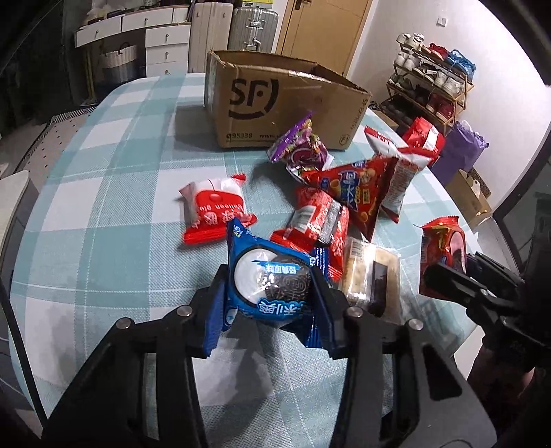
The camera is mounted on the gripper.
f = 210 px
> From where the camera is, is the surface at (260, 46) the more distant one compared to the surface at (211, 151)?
Yes
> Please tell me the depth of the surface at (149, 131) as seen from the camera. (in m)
0.294m
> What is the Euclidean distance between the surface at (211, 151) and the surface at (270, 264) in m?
0.233m
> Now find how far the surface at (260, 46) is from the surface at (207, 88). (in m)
1.808m
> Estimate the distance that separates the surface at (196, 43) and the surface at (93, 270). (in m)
2.059m
